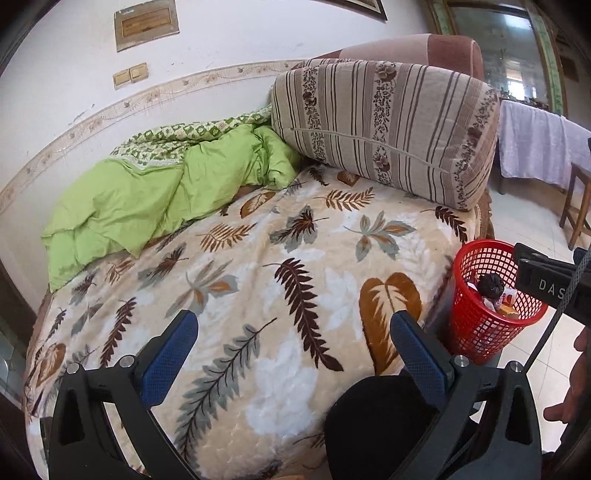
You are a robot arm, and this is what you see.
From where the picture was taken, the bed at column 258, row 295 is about 0.36 m away.
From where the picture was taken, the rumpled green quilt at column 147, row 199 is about 0.60 m away.
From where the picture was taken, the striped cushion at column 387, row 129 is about 0.49 m away.
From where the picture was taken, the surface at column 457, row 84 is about 0.29 m away.
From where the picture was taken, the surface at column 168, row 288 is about 0.42 m away.
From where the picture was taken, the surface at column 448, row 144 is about 0.36 m away.
